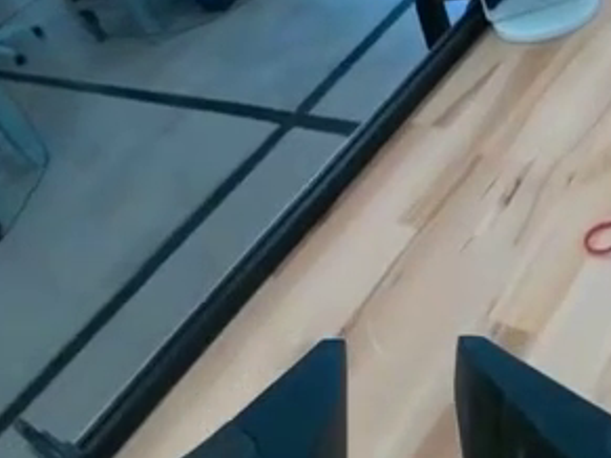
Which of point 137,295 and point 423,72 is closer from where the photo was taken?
point 423,72

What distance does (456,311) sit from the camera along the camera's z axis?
45.6 cm

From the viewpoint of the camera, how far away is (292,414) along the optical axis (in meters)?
0.077

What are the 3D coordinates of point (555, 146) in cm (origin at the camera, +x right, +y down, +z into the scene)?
(19.8, -6.6, 53.0)

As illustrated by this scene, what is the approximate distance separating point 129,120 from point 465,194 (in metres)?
2.711

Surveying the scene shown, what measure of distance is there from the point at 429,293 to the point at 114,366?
1.617 meters

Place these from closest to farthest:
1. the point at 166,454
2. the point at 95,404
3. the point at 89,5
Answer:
the point at 166,454 → the point at 95,404 → the point at 89,5

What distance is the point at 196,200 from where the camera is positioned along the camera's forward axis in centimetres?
235.3

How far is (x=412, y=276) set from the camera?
49.5 centimetres

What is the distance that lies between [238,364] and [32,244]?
7.682 ft

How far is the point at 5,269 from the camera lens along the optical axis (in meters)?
2.587

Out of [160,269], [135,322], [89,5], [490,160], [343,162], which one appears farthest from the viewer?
[89,5]

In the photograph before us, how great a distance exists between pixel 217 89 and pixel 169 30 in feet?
3.058

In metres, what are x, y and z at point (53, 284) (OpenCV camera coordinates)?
(-0.859, 0.193, 2.373)

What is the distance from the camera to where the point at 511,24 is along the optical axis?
662 millimetres

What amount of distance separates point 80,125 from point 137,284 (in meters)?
1.379

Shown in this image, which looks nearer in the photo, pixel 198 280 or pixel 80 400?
pixel 80 400

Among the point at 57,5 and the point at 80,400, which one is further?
the point at 57,5

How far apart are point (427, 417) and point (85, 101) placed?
130.46 inches

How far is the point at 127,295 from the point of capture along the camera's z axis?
2126 millimetres

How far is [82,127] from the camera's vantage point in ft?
10.521

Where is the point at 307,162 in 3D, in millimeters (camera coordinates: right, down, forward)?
(10, -213, 2225)

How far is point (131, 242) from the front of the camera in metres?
2.346
